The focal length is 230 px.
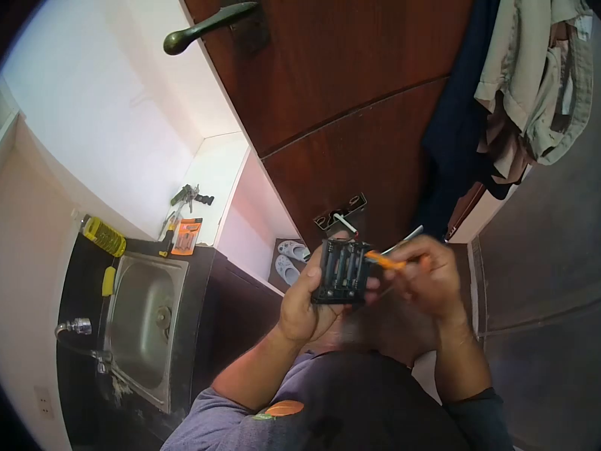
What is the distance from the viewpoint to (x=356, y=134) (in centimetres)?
21.4

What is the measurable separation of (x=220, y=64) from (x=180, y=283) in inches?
22.15

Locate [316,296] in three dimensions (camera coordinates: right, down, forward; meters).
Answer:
(0.017, 0.080, 0.254)

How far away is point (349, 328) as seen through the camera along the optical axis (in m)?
1.127

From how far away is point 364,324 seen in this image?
110.5cm

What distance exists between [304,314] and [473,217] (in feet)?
4.319

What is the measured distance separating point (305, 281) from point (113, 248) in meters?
0.742

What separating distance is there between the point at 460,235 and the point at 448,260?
124.0 centimetres

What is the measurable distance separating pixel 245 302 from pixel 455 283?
67.0 centimetres

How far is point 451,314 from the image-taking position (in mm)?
212

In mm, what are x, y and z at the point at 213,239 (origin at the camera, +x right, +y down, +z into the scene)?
(-225, 35, 567)

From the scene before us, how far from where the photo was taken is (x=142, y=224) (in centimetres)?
61.3

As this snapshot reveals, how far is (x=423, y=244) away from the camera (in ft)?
0.713

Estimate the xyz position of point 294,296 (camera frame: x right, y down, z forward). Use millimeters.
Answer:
(-7, 77, 246)

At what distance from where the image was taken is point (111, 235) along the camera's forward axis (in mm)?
576

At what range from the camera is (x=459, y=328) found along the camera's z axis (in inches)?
8.76

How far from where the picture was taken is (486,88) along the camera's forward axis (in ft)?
0.561
